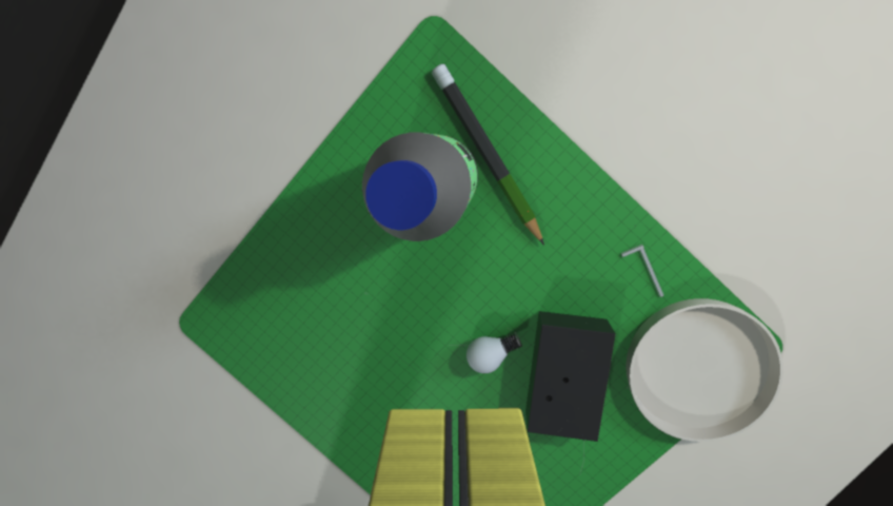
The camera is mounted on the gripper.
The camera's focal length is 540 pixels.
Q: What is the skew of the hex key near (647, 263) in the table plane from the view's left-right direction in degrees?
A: 64
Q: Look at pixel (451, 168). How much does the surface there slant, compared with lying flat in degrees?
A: 63
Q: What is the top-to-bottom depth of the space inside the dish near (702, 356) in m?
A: 0.014
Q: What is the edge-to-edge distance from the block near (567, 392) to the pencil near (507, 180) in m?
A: 0.049
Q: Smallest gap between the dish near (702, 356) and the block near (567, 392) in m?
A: 0.017
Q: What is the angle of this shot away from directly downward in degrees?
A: 13
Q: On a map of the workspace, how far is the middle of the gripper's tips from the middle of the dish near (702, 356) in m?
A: 0.183
